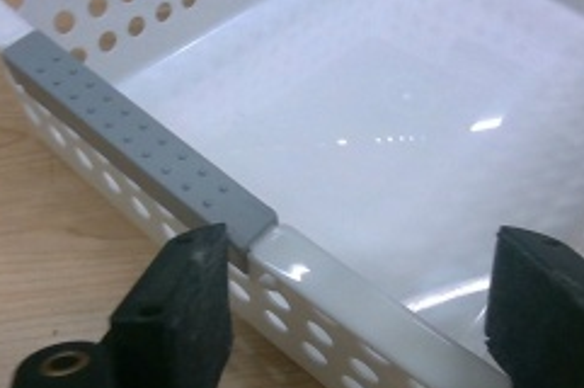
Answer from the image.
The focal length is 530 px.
Prompt: Do you know how wide the grey strip is?
Response: 1.4 centimetres

Prompt: Let me check the distance from the basket near (364,107) to the grey strip near (170,170).
Response: 14.7 centimetres

